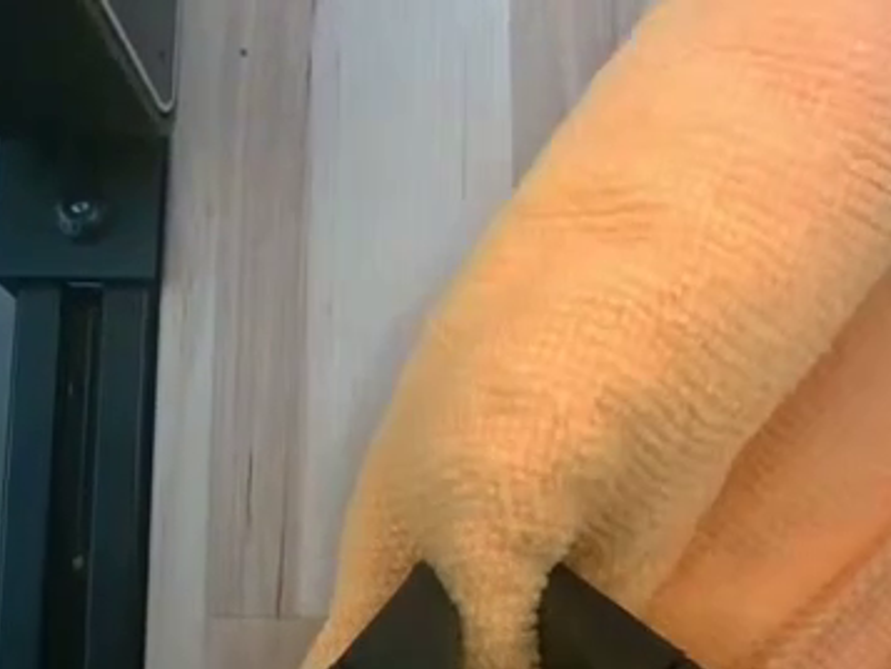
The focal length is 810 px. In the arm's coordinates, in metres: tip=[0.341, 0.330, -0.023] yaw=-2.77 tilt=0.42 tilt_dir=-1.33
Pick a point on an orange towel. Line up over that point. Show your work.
Orange towel: pixel (787, 360)
Going straight down, the gripper lands at: (472, 590)
Error right in the picture ≈ 0.037 m
Error up in the picture ≈ 0.029 m
Picture right, in the arm's axes = (cos(yaw), sin(yaw)) = (cos(-2.77), sin(-2.77)) = (-0.932, -0.363)
Picture up, in the arm's axes = (-sin(yaw), cos(yaw)) = (0.363, -0.932)
Move = error right * picture right + error up * picture up = 0.037 * (-0.932, -0.363) + 0.029 * (0.363, -0.932) = (-0.024, -0.040) m
Target = tip + move = (0.341, 0.330) + (-0.024, -0.040) = (0.317, 0.290) m
Distance to move = sqrt((-0.024)^2 + (-0.040)^2) = 0.047 m
Lined up before the move (within 0.02 m)? 0.047 >= 0.02, so no
